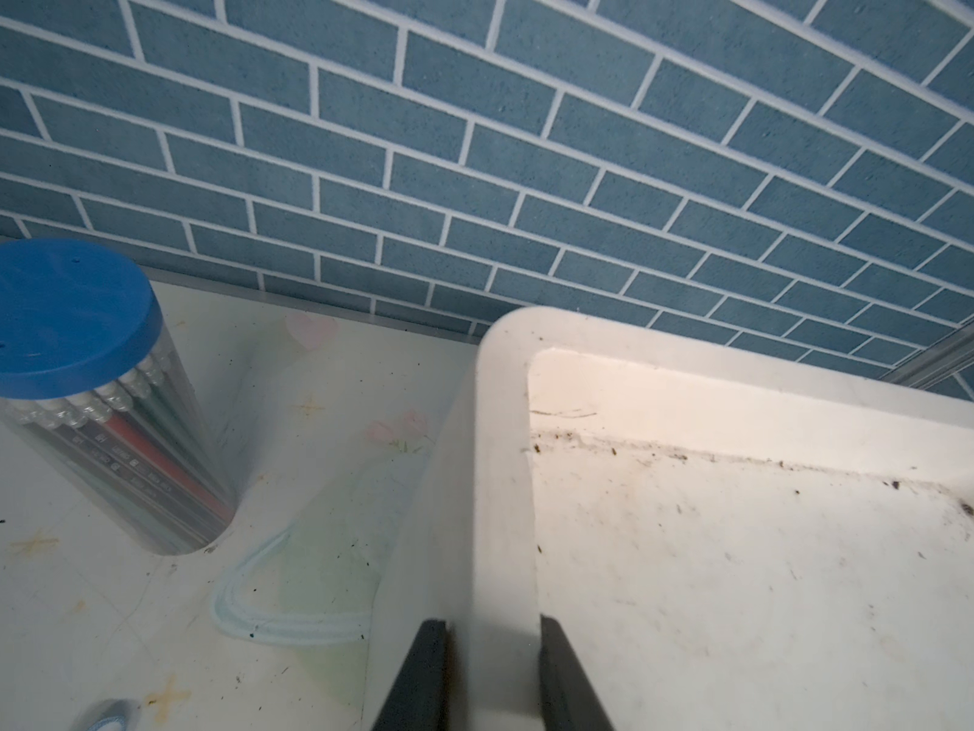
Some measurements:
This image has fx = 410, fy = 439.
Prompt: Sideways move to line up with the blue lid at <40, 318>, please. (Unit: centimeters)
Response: My estimate is 16.8 cm to the left.

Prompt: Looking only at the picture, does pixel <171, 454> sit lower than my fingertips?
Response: No.

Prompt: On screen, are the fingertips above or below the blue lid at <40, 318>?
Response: In the 2D image, the fingertips are below the blue lid at <40, 318>.

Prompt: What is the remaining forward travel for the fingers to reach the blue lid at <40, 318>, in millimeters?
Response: Roughly 87 mm ahead of the tips.

